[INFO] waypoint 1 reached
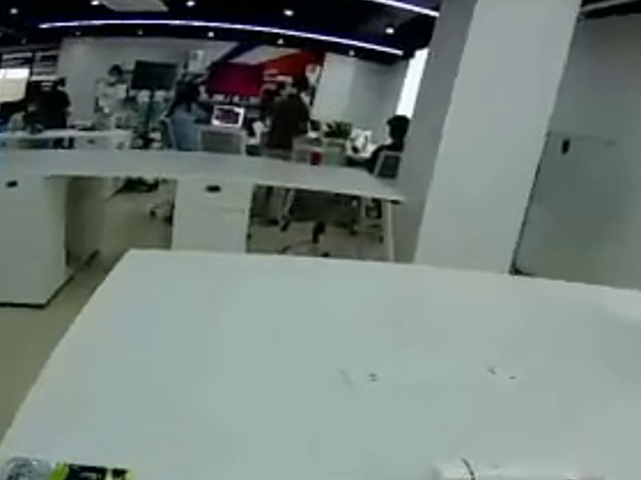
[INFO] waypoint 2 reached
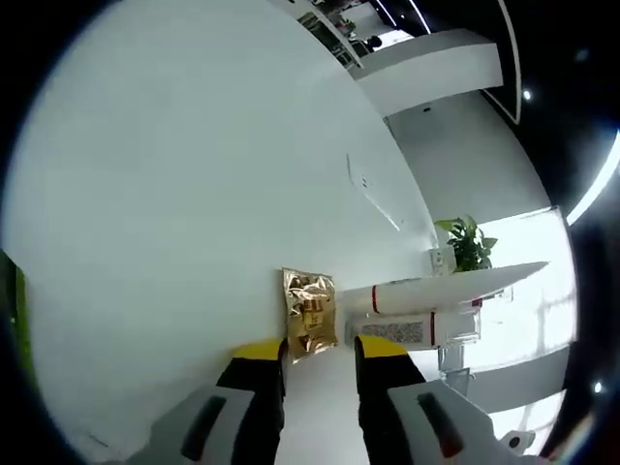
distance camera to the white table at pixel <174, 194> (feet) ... 0.3
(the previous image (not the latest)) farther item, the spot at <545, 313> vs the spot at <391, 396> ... spot at <545, 313>
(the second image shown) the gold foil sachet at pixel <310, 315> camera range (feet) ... 0.5
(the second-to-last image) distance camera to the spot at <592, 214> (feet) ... 9.9
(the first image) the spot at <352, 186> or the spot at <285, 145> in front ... spot at <352, 186>
